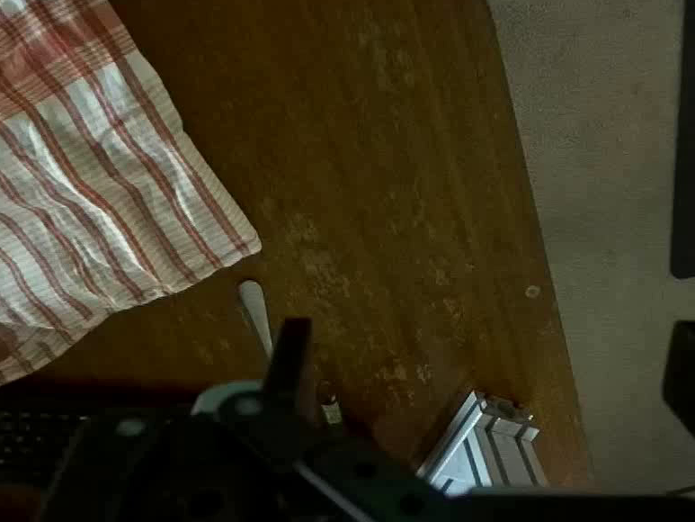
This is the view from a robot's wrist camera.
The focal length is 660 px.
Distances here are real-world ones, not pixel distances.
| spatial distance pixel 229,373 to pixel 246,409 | 24.2 inches |
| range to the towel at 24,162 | 21.4 inches |
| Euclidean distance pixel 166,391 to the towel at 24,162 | 11.3 inches |
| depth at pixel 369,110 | 22.8 inches |
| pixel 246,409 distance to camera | 4.5 inches |
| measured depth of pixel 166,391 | 28.2 inches |
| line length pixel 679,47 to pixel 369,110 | 41.8 inches |
